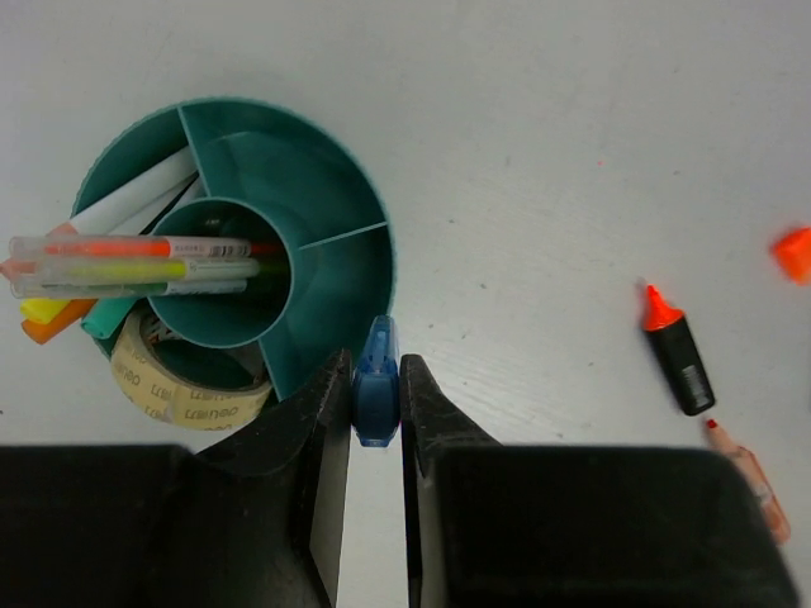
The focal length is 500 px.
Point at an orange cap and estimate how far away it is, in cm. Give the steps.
Location: (792, 250)
Edge pixels: (791, 232), (791, 278)
Size in pixels = 278 - 232 = 46 px
Real size ≈ 3.1 cm
Depth = focal length × real size / size in pixels = 500 × 3.1 / 46 = 33.7 cm
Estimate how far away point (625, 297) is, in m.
0.336
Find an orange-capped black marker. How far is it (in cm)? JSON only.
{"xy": [665, 326], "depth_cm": 32.4}
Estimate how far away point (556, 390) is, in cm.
34.5
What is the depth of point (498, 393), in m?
0.344
